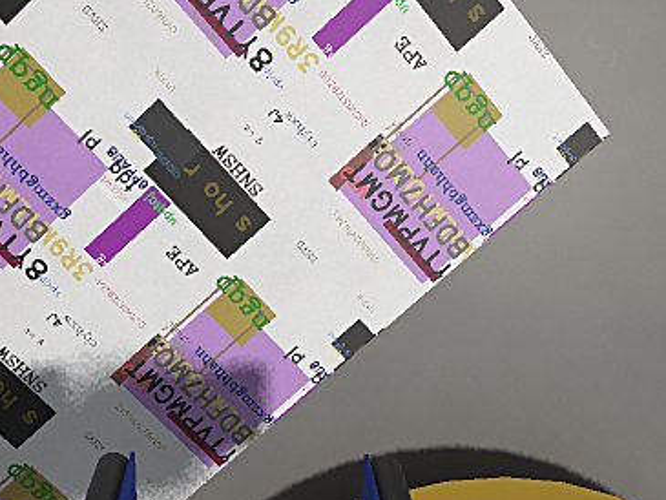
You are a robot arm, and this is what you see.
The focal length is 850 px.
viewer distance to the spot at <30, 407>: 0.219m
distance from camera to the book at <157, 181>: 0.213m
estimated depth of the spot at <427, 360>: 0.255m
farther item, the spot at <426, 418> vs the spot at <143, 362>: The spot at <426, 418>
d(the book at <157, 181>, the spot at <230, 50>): 0.037m
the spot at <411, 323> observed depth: 0.252m
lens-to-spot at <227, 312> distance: 0.223m
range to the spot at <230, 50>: 0.209m
